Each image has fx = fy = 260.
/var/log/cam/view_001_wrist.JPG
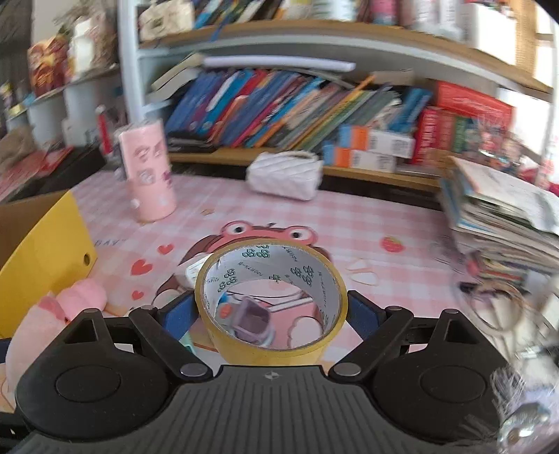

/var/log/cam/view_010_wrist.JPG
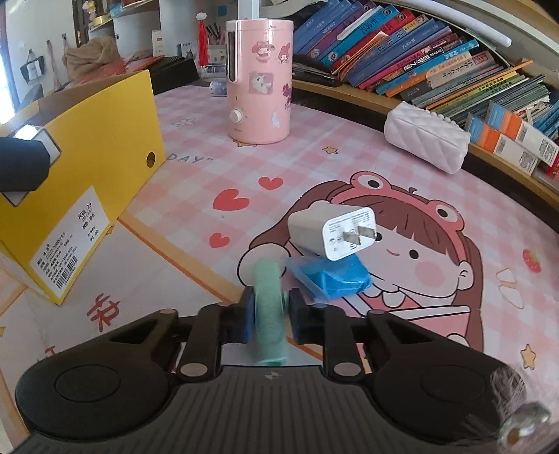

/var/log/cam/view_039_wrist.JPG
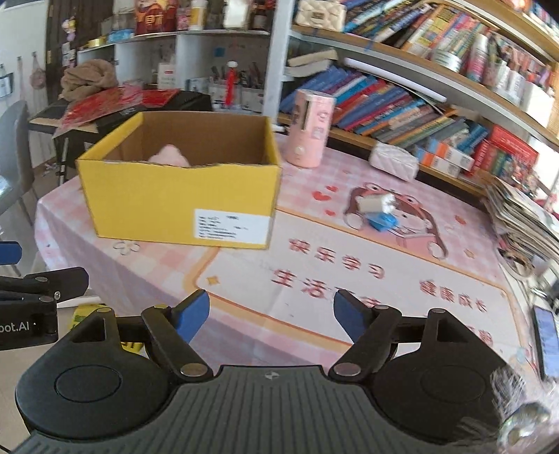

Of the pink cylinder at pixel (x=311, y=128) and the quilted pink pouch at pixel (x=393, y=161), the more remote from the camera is the quilted pink pouch.
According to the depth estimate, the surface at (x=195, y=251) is 31.3 cm from the camera.
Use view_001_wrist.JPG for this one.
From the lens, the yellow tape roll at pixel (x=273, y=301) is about 28.2 cm away.
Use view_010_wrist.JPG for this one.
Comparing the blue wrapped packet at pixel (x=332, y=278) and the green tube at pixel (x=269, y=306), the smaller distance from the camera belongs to the green tube.
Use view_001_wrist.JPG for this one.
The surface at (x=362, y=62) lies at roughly 51.7 cm from the camera.
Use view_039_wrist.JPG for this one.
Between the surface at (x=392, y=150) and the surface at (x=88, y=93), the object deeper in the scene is the surface at (x=88, y=93).
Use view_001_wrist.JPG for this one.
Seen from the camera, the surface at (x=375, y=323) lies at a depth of 9.6 cm.
